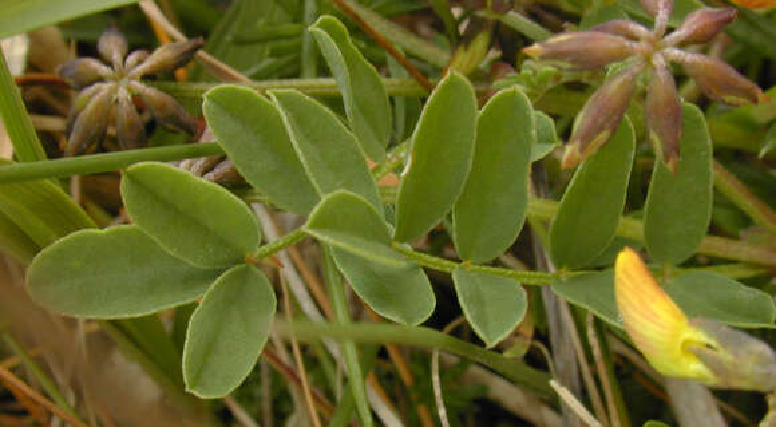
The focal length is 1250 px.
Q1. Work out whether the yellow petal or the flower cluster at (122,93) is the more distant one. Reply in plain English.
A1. For the yellow petal versus the flower cluster at (122,93), the deeper object is the flower cluster.

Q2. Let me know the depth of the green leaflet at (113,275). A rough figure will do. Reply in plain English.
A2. In camera coordinates, the green leaflet at (113,275) has a depth of 0.08 meters.

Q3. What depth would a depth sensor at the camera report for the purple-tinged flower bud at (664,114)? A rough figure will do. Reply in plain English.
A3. From where the picture was taken, the purple-tinged flower bud at (664,114) is about 0.08 meters away.

